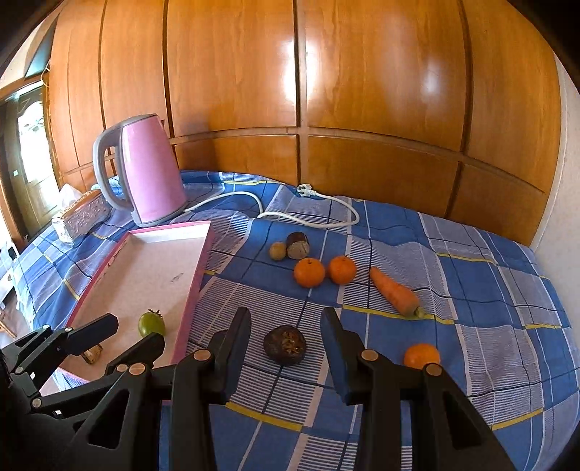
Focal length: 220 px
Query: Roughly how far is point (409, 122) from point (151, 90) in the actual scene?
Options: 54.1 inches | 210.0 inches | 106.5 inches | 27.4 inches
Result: 27.4 inches
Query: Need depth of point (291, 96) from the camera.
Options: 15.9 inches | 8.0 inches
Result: 15.9 inches
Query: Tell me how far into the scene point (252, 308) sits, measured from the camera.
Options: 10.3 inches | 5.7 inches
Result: 10.3 inches
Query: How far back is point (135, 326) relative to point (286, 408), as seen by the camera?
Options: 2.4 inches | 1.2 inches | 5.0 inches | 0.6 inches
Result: 2.4 inches
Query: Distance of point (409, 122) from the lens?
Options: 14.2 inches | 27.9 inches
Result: 14.2 inches
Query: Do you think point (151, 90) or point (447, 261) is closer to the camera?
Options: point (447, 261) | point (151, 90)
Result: point (447, 261)
